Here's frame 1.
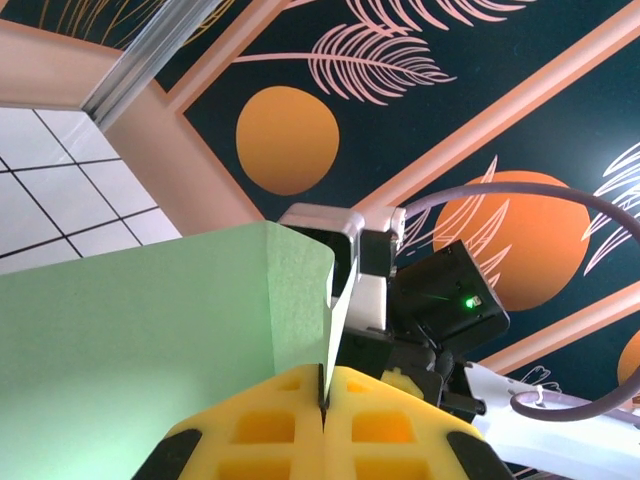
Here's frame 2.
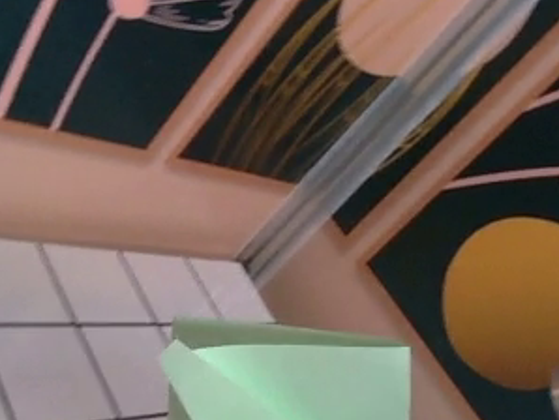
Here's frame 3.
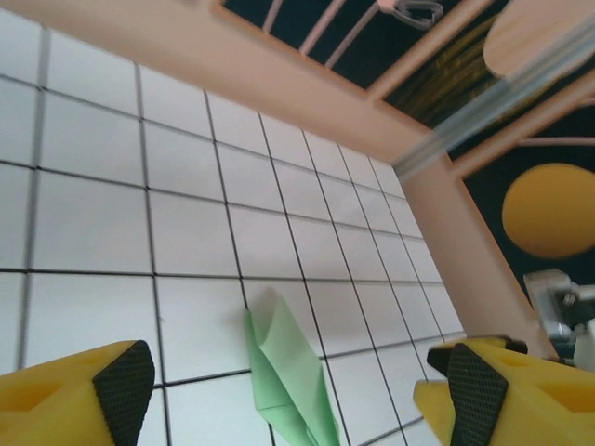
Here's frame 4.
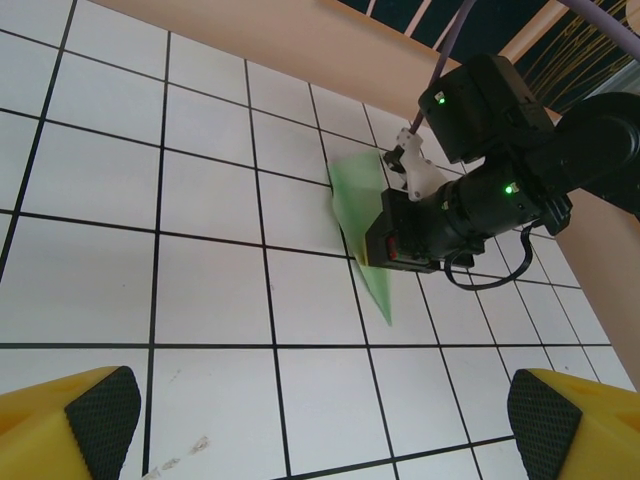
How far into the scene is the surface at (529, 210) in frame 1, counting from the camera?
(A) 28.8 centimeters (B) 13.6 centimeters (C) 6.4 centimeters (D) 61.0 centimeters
D
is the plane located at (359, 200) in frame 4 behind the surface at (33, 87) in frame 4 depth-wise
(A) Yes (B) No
A
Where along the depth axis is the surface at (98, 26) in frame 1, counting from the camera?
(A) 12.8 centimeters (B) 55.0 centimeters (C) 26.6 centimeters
B
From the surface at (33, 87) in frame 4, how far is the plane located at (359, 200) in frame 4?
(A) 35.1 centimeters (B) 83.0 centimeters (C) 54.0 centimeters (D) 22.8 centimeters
A
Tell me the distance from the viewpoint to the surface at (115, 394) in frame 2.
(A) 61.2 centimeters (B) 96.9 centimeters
A
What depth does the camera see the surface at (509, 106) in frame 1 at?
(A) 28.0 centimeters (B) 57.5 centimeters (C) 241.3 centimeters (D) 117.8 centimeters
B
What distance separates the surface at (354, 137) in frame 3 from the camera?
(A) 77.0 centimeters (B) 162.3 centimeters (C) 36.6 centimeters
A
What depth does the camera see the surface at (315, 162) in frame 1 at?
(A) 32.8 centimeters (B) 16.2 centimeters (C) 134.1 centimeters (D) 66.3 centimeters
D
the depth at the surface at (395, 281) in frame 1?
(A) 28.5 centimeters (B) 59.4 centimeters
A
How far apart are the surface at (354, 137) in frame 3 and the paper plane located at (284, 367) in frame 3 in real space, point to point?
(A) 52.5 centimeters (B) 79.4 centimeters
A
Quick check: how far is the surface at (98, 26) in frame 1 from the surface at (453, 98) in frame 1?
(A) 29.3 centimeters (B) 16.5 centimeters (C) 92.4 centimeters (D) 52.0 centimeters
D
